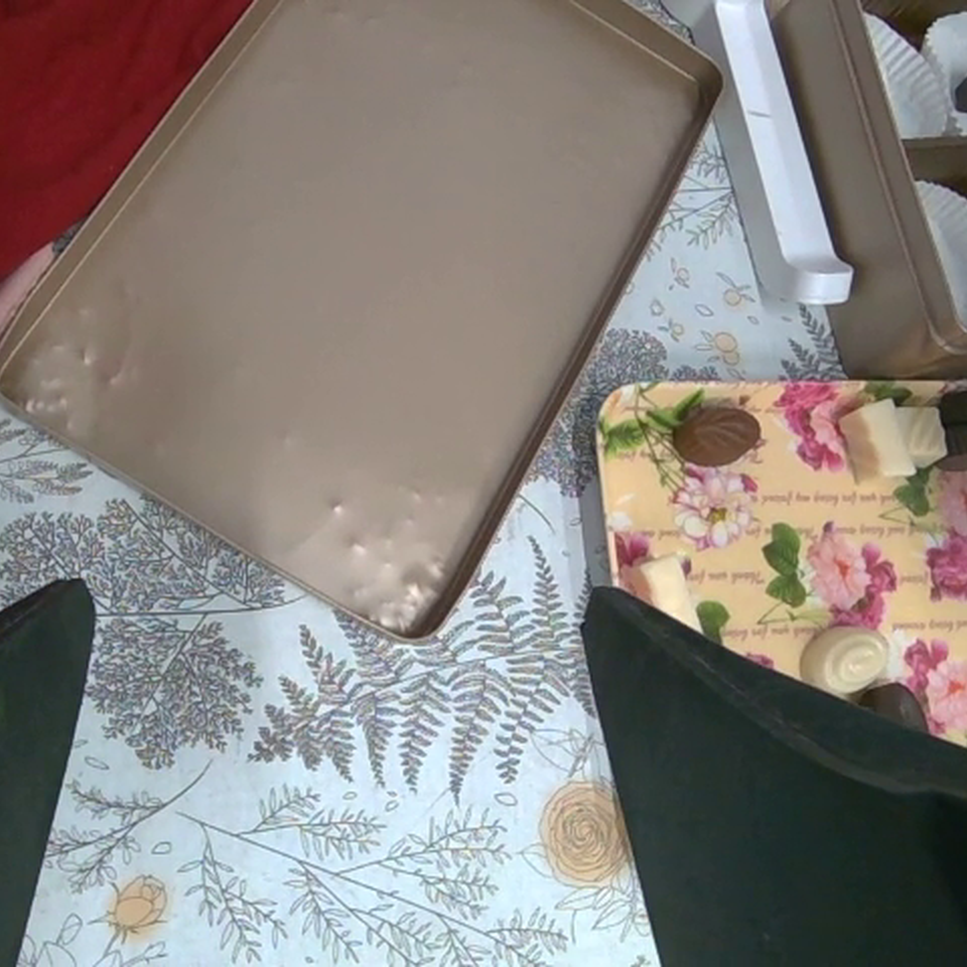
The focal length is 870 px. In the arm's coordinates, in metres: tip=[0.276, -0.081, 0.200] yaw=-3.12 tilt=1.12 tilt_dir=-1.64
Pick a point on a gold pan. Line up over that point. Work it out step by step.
Gold pan: at (363, 303)
Where the gripper would land: (257, 659)
Error right in the image: about 0.040 m
Error up in the image: about 0.150 m
Image right, in the arm's axes = (cos(yaw), sin(yaw)) = (cos(-3.12), sin(-3.12)) = (-1.000, -0.022)
Image up, in the arm's axes = (-sin(yaw), cos(yaw)) = (0.022, -1.000)
Move = error right * image right + error up * image up = 0.040 * (-1.000, -0.022) + 0.150 * (0.022, -1.000) = (-0.037, -0.151) m
Goal = tip + move = (0.276, -0.081) + (-0.037, -0.151) = (0.239, -0.232) m
Distance to move = sqrt((-0.037)^2 + (-0.151)^2) = 0.155 m
Lined up before moving (within 0.02 m)? 0.155 >= 0.02, so no
